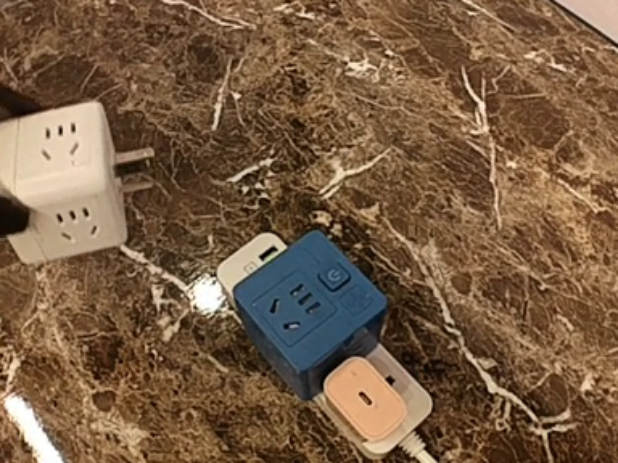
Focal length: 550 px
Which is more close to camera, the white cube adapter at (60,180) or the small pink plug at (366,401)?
the white cube adapter
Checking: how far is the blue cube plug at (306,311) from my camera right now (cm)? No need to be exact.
about 27 centimeters
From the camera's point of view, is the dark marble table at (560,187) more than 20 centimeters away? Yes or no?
yes
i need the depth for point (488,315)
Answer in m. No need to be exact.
about 0.36 meters
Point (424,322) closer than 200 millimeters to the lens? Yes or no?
no
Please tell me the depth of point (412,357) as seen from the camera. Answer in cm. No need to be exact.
about 35 centimeters
